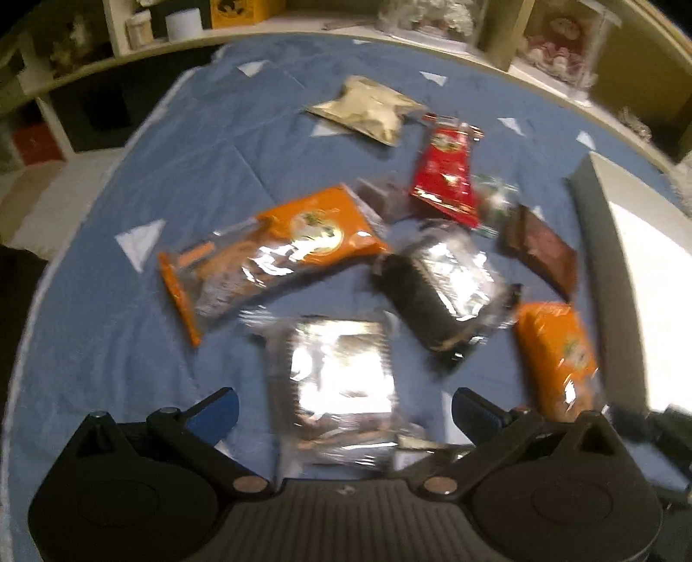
what depth is the spot at (451, 293) at
Answer in millimetres. Roughly is fine. Use a full sentence. In camera coordinates, the spot at (451, 293) has a depth of 172 mm.
what is distance between the spot at (252, 263) and the spot at (481, 269)
Answer in millimetres. Roughly is fine. Use a full sentence. The Euclidean distance from the spot at (252, 263) to the spot at (481, 269) measures 131 mm.
Quick one: depth of the spot at (252, 263)? Answer in millimetres. Roughly is fine. Use a full sentence. Seen from the camera, the spot at (252, 263) lies at a depth of 164 mm.
Tell me how far into the scene the spot at (193, 126) sits, measured from the camera. Answer in millimetres. Roughly is fine. Use a full sentence. The scene depth at the spot at (193, 126) is 237 mm.
How far is it from the spot at (451, 293) over to the spot at (441, 365)? Answer in millimetres. Roughly is fine. Use a full sentence. The spot at (451, 293) and the spot at (441, 365) are 44 mm apart.
